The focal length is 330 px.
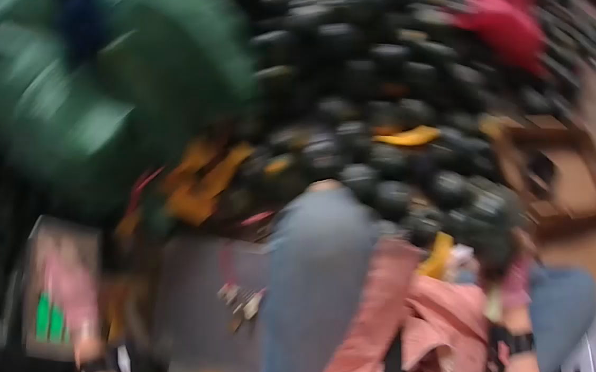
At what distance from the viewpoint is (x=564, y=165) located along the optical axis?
59.7cm

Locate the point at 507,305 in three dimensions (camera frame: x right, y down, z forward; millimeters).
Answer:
(292, 151, 355)

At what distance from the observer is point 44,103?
1.388 feet

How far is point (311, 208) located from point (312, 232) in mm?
27

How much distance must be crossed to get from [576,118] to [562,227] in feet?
1.425

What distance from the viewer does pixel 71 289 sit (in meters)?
0.343

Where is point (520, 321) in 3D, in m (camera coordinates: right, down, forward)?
(0.310, 0.169, 0.338)

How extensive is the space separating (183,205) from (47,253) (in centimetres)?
38.5

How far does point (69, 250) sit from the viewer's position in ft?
1.167

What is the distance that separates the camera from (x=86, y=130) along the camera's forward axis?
0.465 metres

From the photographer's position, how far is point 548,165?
617 mm

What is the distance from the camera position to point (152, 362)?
2.154 ft

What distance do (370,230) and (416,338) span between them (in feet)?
0.596

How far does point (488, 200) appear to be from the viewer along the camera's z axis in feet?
1.172

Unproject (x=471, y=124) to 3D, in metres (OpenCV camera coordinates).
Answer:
(0.447, -0.172, 0.746)

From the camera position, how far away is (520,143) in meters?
0.670
